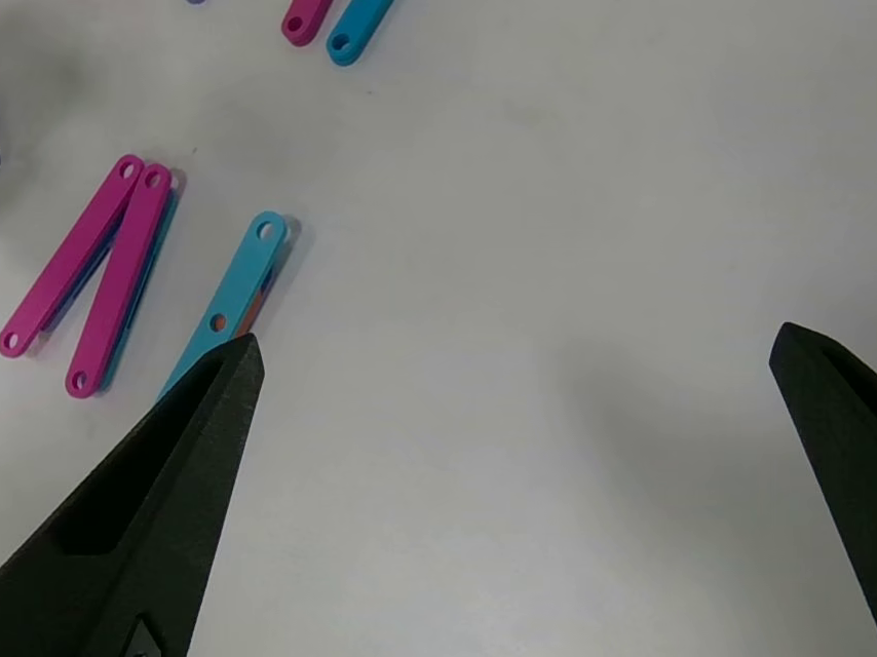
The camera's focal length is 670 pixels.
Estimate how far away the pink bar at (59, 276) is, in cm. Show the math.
True span ≈ 12.9 cm
Edge pixels: (5, 355), (140, 159)
Span in the image = √((140 - 5)² + (355 - 159)²) = 238 px
Depth = focal length · true span / span in the image = 670 · 12.9 / 238 = 36.3 cm
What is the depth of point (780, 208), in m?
0.268
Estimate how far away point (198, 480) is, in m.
0.098
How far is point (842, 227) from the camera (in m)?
0.259
